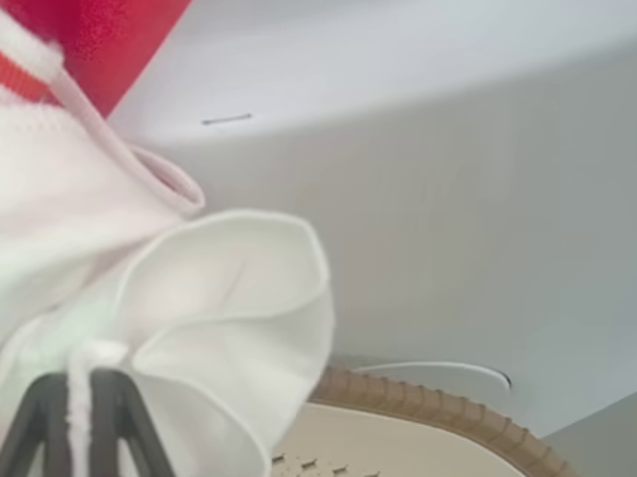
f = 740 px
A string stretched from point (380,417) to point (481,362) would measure 7.0 cm.
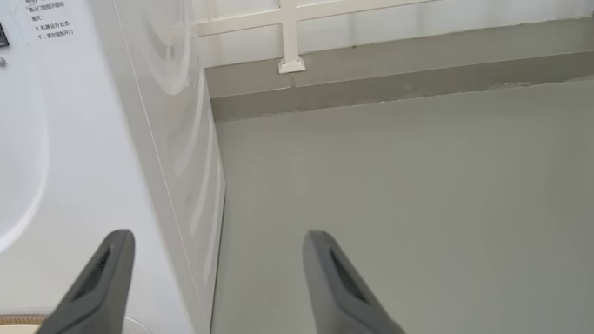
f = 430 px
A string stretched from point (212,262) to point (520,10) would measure 125.7 cm.
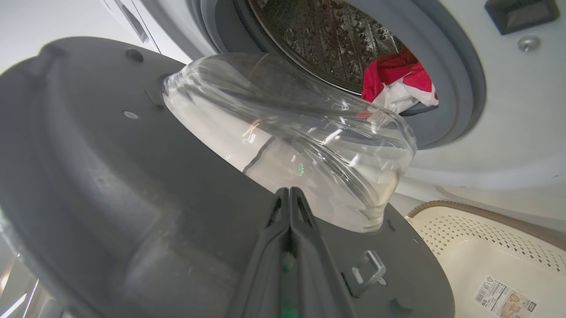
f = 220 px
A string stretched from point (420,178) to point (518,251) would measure 18.9 cm.
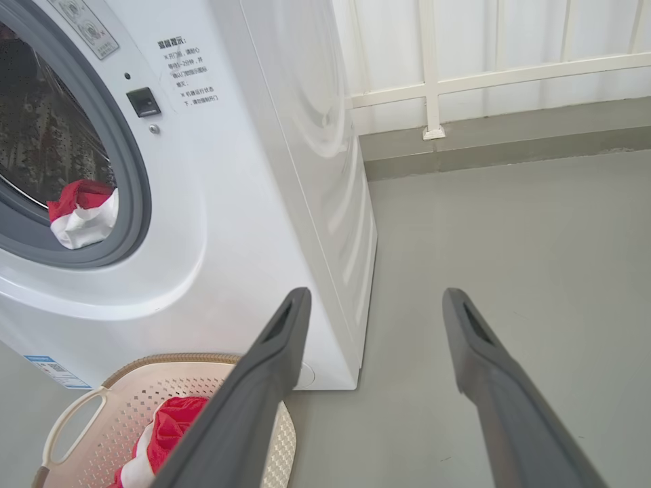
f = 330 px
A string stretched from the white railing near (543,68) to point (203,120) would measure 115.6 cm.
